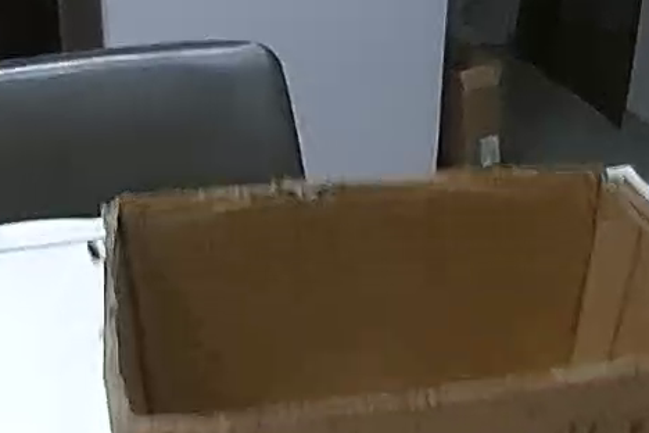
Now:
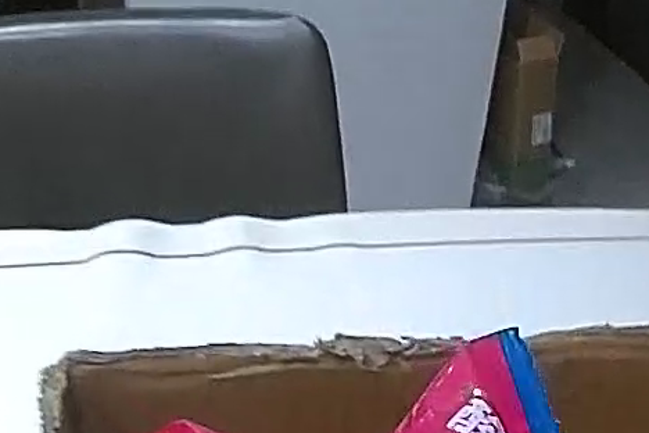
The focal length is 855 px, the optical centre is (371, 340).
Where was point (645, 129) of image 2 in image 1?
[597, 151]
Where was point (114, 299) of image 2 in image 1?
hidden
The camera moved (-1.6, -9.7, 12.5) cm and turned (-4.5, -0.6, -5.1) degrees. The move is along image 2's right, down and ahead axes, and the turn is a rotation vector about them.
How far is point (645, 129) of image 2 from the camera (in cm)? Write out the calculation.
Same point in image 1: (597, 151)
Lens distortion: too large to triangulate
Depth ~ 248.4 cm
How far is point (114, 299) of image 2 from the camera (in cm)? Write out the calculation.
Same point in image 1: hidden, so can't triangulate
Depth ~ 47.2 cm
